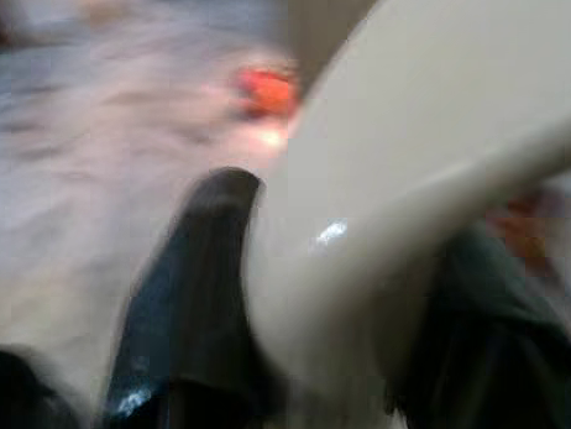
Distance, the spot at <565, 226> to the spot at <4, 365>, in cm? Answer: 95.8
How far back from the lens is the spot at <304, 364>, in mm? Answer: 59
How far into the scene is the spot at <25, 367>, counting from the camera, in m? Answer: 0.786
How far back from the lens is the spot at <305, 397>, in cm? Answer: 6.3
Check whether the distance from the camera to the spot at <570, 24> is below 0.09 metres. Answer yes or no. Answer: Yes.
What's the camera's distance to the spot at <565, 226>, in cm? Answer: 89.0
